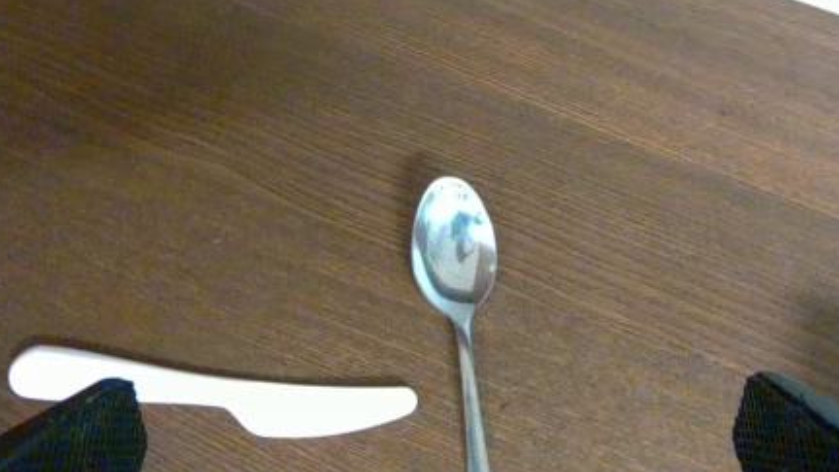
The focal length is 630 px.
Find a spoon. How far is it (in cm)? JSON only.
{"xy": [453, 228], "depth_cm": 29.6}
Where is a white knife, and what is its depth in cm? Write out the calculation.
Location: (284, 410)
Opposite edges: (8, 374), (396, 419)
Span in the image = sqrt((396 - 8)^2 + (419 - 374)^2) = 391 px
Actual span: about 17.2 cm
Distance = focal length * actual span / span in the image = 630 * 17.2 / 391 = 27.7 cm
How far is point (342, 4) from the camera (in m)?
0.380
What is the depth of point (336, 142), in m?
0.339
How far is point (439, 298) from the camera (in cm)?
29.8
